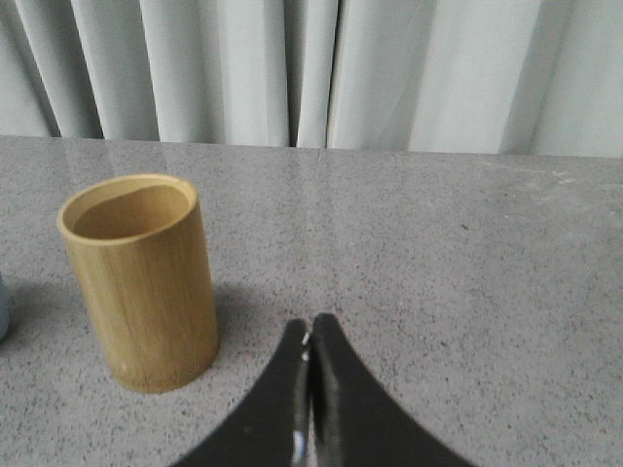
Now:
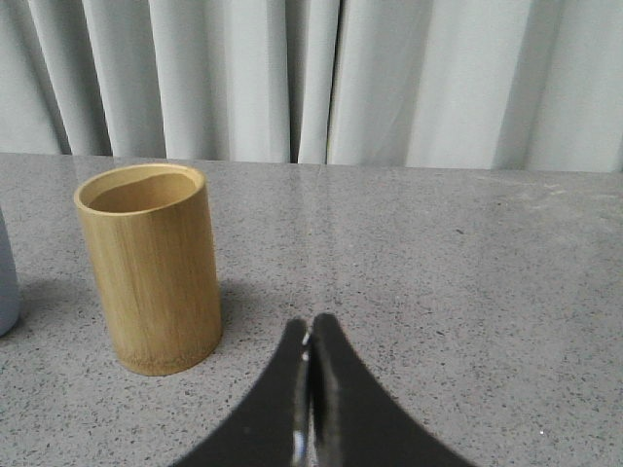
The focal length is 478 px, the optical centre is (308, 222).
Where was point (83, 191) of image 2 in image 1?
[66, 211]
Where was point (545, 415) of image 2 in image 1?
[551, 438]
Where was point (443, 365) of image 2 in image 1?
[447, 380]
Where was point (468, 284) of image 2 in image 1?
[473, 288]
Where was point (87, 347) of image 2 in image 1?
[80, 361]
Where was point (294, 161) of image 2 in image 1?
[293, 143]
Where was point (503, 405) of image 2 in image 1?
[509, 425]
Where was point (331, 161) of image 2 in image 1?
[331, 145]
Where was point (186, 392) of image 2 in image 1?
[182, 412]
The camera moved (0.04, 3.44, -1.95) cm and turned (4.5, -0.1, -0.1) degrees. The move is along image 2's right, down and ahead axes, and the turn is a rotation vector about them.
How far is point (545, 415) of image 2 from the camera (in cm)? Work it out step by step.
Match in image 1: (551, 438)
Lens distortion: small
With the camera's turn undone = (551, 438) rotated by (-4.5, 0.1, 0.1) degrees = (561, 486)
Disparity in y = 486 - 415 = 71 px
Pixels from centre = 486 - 222 = 264 px
Depth = (focal length · move down - pixels from centre · move ahead) / disparity = (478 · 3.44 - 264 · (-1.95)) / 71 = (1644.32 - (-514.8)) / 71 = 2159.12 / 71 = 30.4 cm
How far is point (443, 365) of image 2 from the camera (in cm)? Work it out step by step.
Match in image 1: (447, 380)
Lens distortion: small
With the camera's turn undone = (447, 380) rotated by (-4.5, 0.1, 0.1) degrees = (452, 423)
Disparity in y = 423 - 365 = 58 px
Pixels from centre = 423 - 222 = 201 px
Depth = (focal length · move down - pixels from centre · move ahead) / disparity = (478 · 3.44 - 201 · (-1.95)) / 58 = (1644.32 - (-391.95)) / 58 = 2036.27 / 58 = 35.1 cm
